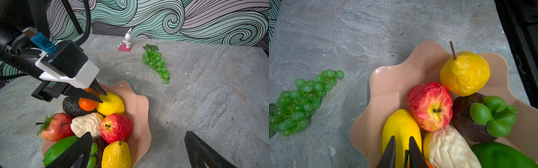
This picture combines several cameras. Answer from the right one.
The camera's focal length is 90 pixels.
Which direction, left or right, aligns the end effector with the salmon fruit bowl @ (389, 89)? From what I can see, left.
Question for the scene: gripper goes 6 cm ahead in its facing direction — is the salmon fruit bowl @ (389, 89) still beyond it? Yes.
